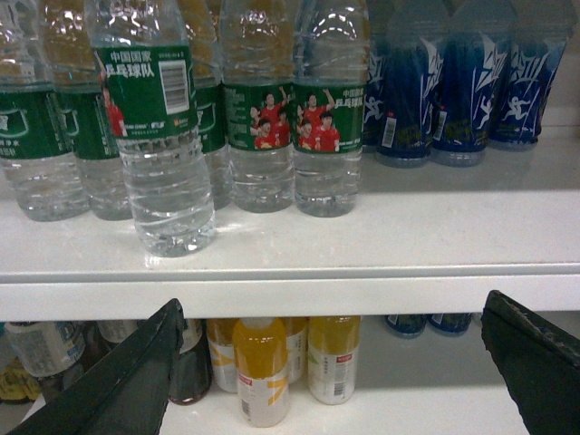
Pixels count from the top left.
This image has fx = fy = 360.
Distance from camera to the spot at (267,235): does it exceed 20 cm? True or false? true
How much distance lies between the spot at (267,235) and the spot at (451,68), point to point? roughly 29.6 cm
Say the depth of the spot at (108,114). roughly 22.9 cm
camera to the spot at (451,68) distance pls roughly 41.2 cm
